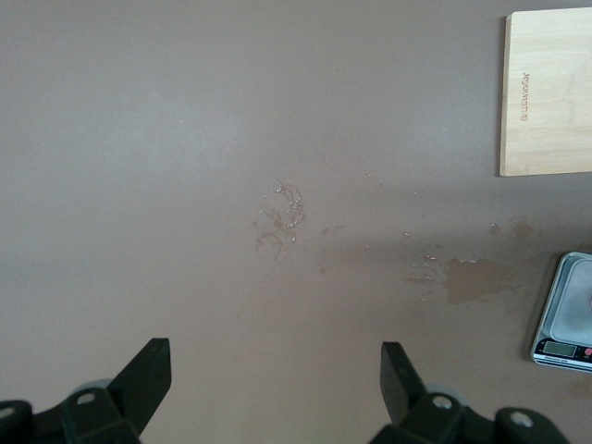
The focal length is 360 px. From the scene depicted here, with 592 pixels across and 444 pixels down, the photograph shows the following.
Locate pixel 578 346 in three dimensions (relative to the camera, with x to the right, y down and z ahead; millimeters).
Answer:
(476, 205, 605)

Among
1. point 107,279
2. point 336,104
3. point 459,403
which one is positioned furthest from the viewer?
point 107,279

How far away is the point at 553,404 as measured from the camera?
25.60 inches

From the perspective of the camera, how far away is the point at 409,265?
602mm

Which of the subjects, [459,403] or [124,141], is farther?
[124,141]

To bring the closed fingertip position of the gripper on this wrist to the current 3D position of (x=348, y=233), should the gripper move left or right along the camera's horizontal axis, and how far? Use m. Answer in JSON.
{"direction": "right", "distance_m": 0.092}

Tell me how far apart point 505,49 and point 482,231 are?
285 millimetres

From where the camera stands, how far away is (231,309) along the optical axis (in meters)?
0.61

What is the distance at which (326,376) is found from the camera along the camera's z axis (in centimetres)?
63.5

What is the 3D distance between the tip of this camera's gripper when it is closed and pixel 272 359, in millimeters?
496

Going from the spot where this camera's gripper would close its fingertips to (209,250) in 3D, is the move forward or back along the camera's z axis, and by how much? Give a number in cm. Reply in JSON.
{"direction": "forward", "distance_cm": 42.9}

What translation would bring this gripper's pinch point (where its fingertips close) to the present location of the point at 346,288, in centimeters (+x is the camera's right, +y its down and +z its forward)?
(9.1, 4.3, 44.3)

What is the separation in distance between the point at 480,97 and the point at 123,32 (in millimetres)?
556

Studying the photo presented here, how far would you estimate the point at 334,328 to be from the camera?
62.0 cm

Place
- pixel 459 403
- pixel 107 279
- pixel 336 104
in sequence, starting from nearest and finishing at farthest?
pixel 459 403, pixel 336 104, pixel 107 279

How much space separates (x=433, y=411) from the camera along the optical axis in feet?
0.33

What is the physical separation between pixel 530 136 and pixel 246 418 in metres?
0.68

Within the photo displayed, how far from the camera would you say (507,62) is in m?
0.55

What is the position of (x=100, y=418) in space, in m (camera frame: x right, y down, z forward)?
(-0.055, 0.053, 0.098)

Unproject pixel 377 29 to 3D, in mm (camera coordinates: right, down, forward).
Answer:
(120, -298, 539)

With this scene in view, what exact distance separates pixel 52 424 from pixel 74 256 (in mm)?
576

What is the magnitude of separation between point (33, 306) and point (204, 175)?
0.37m

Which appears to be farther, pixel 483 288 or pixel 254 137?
pixel 483 288

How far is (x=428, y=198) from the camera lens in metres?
0.58

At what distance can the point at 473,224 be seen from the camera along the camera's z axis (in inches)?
23.29

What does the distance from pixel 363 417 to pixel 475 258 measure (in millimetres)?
348

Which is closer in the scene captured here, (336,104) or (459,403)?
(459,403)
